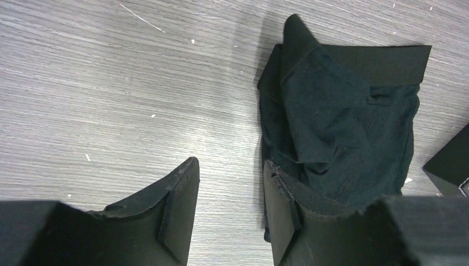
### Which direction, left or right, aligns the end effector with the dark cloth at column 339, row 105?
right

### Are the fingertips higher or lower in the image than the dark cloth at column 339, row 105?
lower

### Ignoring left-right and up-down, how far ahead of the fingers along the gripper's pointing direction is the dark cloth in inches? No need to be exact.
3

